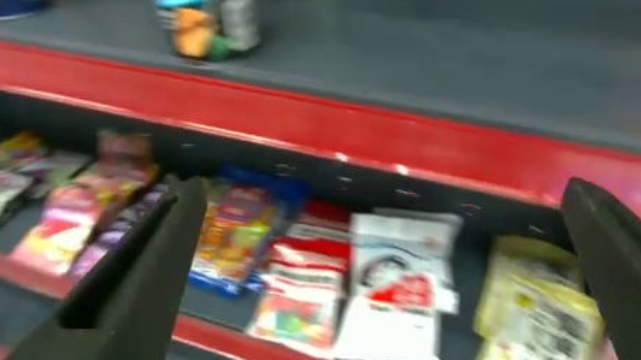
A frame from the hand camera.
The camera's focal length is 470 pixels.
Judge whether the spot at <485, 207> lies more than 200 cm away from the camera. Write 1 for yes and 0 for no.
0
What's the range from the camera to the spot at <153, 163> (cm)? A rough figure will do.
Approx. 96 cm.
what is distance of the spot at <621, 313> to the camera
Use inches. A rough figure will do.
Approx. 4 in.
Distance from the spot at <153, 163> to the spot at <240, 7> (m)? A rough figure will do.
Approx. 0.69 m.
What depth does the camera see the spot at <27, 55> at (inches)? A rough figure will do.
Approx. 16 in.
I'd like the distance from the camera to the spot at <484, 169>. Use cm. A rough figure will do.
Approx. 30 cm.
